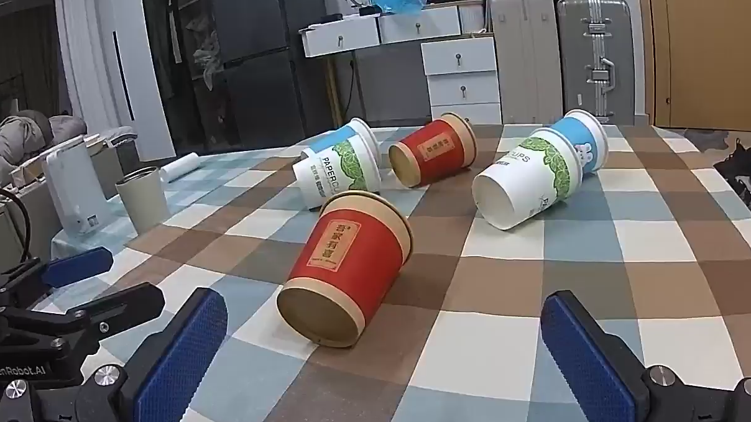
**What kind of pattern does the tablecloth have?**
It has a checked pattern of brown, white and pale blue squares.

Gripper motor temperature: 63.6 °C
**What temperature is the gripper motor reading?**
63.6 °C

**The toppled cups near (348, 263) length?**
End to end, the toppled cups near (348, 263) spans about 103 millimeters.

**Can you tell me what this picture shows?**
Several paper cups lie on their sides on a checked tablecloth, with robot gripper parts at the edges and furniture and suitcases in the background.

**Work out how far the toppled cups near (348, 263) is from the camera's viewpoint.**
The depth of the toppled cups near (348, 263) is 215 millimeters.

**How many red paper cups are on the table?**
There are two red paper cups.

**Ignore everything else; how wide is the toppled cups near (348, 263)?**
The toppled cups near (348, 263) is approximately 59 millimeters in width.

